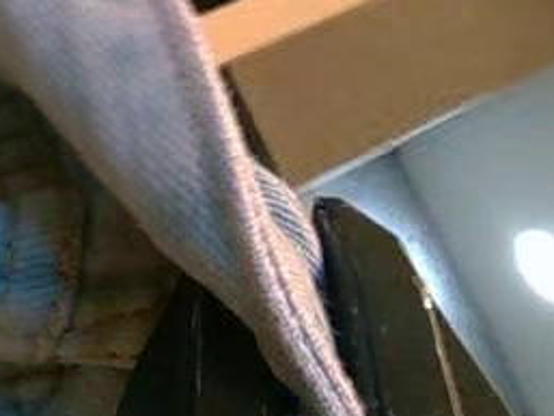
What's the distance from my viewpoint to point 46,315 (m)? 0.091
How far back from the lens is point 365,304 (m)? 0.083
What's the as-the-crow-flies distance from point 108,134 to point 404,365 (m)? 0.032
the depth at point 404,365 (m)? 0.079
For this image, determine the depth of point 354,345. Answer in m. 0.080
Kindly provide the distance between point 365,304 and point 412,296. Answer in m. 0.006
